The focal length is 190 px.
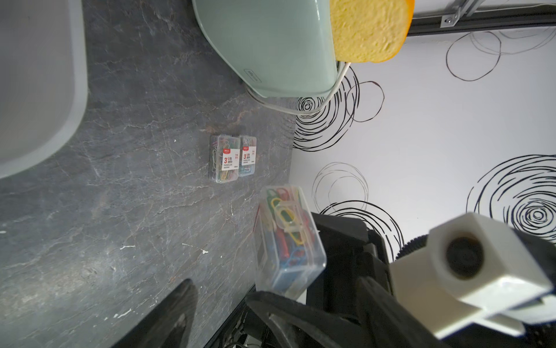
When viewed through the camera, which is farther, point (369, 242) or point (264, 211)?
point (369, 242)

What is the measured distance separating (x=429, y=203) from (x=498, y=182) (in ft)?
0.55

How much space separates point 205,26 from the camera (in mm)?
230

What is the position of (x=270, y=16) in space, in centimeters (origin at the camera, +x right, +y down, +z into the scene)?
(-0.6, -15.7, 20.4)

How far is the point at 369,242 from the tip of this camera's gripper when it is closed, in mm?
105

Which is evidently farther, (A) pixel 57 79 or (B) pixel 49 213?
(B) pixel 49 213

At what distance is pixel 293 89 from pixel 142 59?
0.703 ft

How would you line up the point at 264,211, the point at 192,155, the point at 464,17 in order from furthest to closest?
1. the point at 464,17
2. the point at 192,155
3. the point at 264,211

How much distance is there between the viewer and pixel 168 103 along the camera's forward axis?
0.23 metres

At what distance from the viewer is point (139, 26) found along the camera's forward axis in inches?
7.43

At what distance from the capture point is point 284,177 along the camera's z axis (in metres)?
0.65

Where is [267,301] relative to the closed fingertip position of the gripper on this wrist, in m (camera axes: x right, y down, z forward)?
(-0.005, 0.013, 0.009)

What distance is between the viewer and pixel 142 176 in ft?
0.70

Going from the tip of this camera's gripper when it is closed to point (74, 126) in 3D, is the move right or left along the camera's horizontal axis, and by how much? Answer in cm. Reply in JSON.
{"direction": "left", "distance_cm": 11.3}

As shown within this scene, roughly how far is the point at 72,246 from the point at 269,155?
39.6 cm

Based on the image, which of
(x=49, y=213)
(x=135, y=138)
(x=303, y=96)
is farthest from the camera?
(x=303, y=96)

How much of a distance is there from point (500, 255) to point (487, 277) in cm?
1.1

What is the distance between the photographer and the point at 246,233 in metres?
0.46

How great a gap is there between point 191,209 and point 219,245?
11.3 cm

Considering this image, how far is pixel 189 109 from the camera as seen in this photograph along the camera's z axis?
0.26 meters

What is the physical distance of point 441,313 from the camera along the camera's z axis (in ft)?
0.35

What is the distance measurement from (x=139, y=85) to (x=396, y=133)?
67.0cm

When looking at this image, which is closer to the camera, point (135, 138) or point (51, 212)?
point (51, 212)

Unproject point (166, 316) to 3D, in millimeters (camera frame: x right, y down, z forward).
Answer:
(-39, 47, 70)

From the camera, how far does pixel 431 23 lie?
0.55 metres

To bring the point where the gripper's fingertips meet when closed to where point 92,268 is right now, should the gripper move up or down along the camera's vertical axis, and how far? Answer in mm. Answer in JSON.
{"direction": "down", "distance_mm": 31}

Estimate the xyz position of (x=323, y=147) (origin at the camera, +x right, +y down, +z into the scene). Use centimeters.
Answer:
(17.0, -9.6, 70.1)
